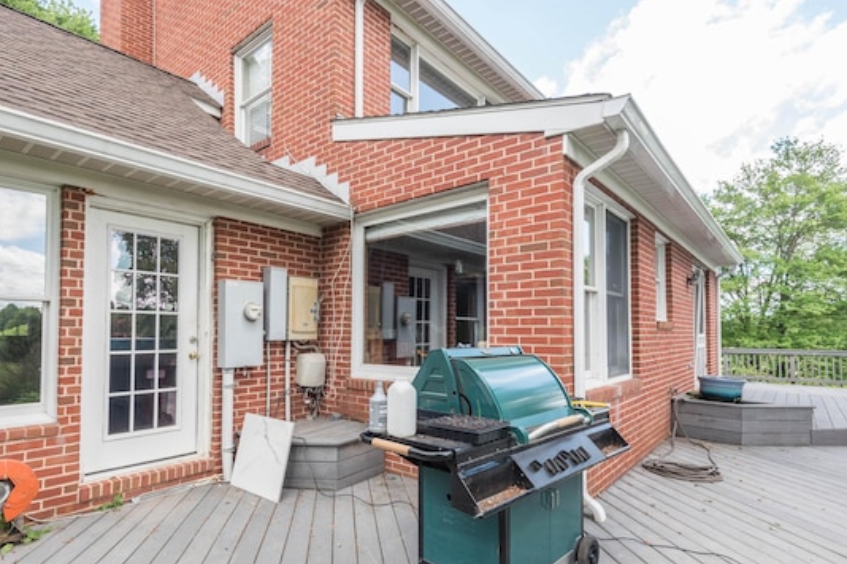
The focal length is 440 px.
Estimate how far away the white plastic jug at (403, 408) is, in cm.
203.7
